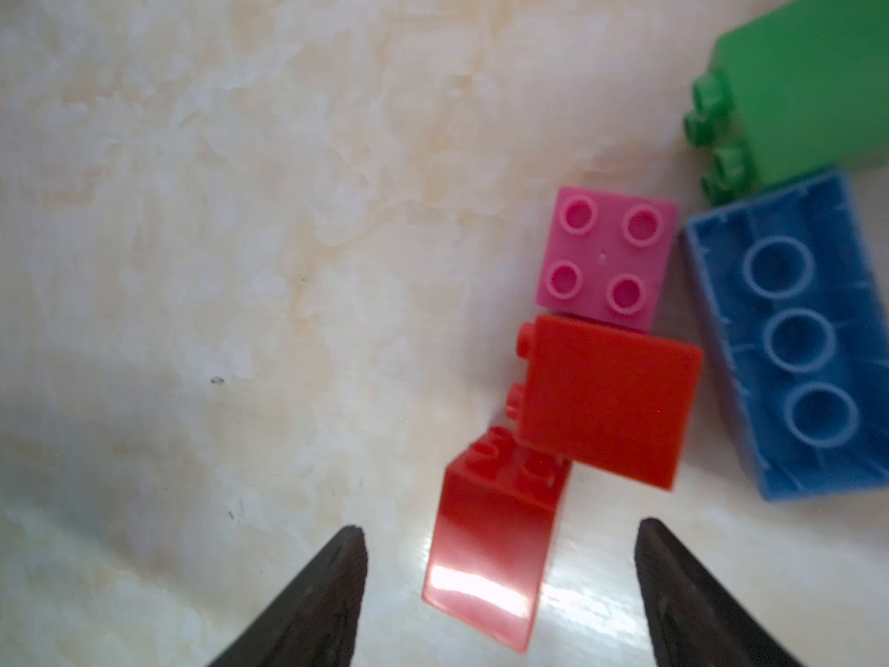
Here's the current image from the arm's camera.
From the camera's view, which way should the gripper move to reach the upturned blue brick near column 807, row 336: left or right? right
Suppose a tracker confused the two and placed the red brick near column 494, row 549 at the green brick near column 843, row 89's location. In the image, is its error toward the left or right? right
Would you need to subtract from the pink brick near column 609, row 257's x-coordinate to reach the centre's x? yes
Cutting the photo along a vertical line between the green brick near column 843, row 89 and the red brick near column 494, row 549, which half, right or left, would the green brick near column 843, row 89 end up in? right
If you covered the half of the photo that does show the upturned blue brick near column 807, row 336, which half would stay visible, right or left? left
